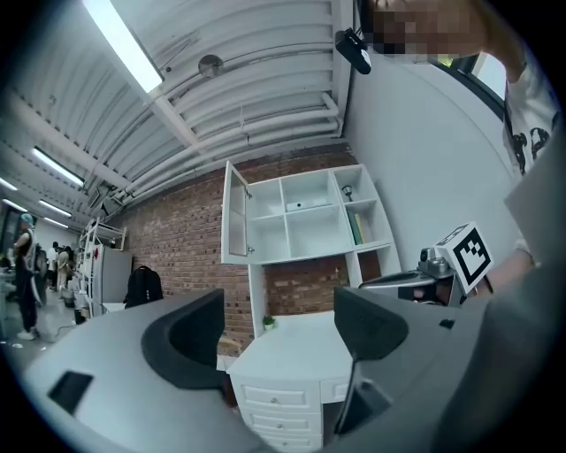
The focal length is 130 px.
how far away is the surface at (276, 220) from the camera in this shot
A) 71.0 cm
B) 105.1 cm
B
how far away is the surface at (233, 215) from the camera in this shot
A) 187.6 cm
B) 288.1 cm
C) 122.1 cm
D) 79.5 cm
D
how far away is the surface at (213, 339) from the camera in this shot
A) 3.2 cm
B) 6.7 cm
B
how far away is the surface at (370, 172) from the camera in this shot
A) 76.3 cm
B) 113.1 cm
B
